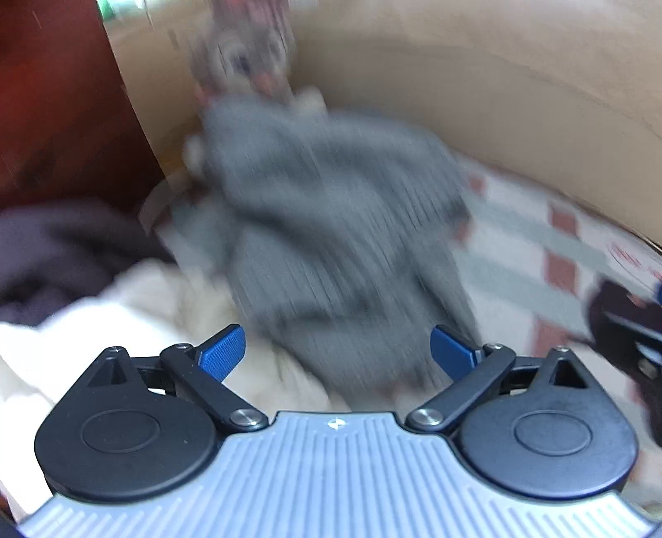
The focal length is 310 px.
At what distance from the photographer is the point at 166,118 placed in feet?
1.796

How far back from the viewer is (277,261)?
360 mm

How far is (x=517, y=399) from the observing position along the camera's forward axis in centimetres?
6.2

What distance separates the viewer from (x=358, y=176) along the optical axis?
40.3 cm

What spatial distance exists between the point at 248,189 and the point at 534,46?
20.03 inches

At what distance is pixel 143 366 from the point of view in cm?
8.5

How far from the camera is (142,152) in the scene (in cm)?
39.5

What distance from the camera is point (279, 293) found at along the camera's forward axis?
33.9 centimetres

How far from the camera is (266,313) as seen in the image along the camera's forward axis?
0.325 meters

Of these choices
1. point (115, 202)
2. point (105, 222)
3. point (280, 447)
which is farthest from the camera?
point (115, 202)

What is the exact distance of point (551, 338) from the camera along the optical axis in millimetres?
341

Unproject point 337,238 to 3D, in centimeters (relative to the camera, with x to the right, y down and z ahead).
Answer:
(0.3, -4.1, 35.0)

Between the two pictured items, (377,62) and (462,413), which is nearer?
(462,413)

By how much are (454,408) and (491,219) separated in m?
0.485

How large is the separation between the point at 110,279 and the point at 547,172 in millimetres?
704

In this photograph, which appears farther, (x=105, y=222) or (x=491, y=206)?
(x=491, y=206)

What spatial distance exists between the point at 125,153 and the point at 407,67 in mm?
501

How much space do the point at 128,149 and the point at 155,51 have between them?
0.259m

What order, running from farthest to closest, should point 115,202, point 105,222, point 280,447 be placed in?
1. point 115,202
2. point 105,222
3. point 280,447

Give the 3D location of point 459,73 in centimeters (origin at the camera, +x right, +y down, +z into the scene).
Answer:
(21.9, -35.3, 42.7)

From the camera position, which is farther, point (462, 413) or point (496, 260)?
point (496, 260)

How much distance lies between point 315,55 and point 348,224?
42.8 centimetres

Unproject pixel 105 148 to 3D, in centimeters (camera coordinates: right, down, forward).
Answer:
(-32.8, -18.1, 32.4)
